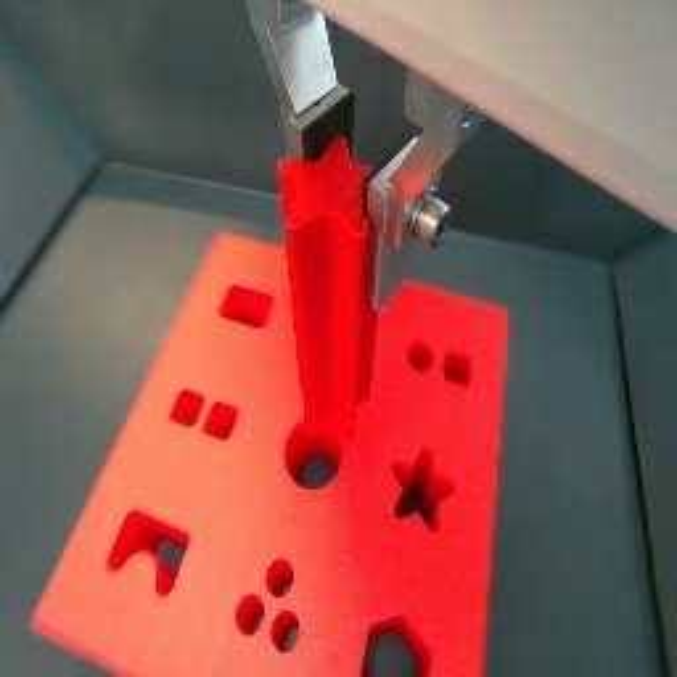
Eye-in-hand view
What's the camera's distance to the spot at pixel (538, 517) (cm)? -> 28.1 centimeters
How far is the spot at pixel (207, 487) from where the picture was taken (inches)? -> 9.7 inches
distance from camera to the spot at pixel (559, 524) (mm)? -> 278 millimeters
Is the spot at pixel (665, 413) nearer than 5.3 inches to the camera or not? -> nope
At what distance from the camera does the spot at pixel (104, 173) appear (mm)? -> 456 millimeters
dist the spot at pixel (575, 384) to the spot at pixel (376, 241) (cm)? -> 27.7 centimeters
